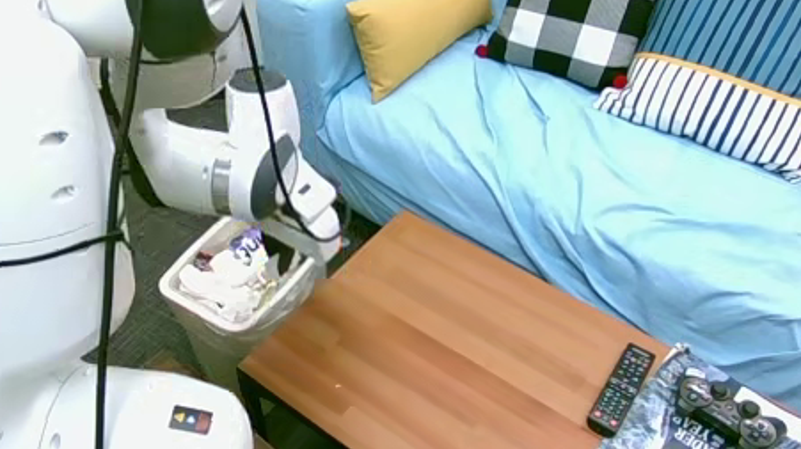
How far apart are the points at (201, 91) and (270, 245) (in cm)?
44.3
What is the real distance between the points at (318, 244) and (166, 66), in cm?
38.6
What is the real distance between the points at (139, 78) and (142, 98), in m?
0.023
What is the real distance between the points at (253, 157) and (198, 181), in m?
0.068
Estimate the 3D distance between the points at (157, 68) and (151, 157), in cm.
16.3
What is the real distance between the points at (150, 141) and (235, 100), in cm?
13.4
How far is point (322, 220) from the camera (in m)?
0.915
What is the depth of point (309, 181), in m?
0.913
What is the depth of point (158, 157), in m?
0.744
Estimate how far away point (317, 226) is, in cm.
90.9
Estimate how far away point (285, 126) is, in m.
0.814
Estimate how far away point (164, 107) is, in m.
0.650
